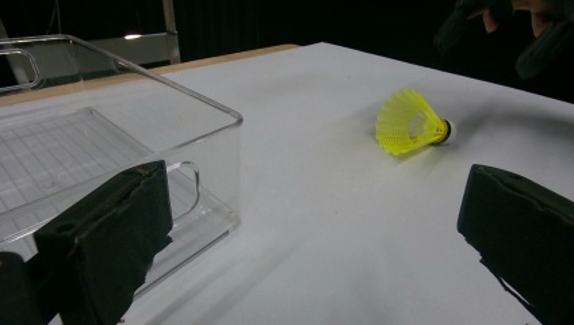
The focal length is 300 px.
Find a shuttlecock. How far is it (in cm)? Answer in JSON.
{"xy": [409, 122], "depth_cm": 29.3}
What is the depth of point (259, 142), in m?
0.293
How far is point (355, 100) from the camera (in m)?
0.409
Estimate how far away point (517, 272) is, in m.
0.071
